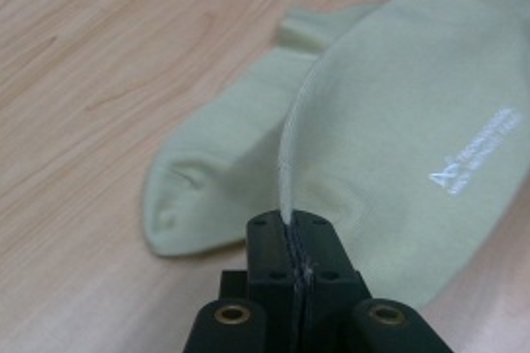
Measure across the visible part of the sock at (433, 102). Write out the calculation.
Real span ≈ 7.0 cm
Edge pixels: (345, 35), (525, 172)
Span in pixels = sqrt((525 - 345)^2 + (172 - 35)^2) = 226 px
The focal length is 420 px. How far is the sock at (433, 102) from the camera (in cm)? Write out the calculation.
Distance = focal length * real span / span in pixels = 420 * 7.0 / 226 = 13.0 cm
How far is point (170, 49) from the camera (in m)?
0.249
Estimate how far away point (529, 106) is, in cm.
14.1
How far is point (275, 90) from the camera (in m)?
0.232
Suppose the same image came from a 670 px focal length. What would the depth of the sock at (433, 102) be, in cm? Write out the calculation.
Distance = focal length * real span / span in pixels = 670 * 7.0 / 226 = 20.8 cm
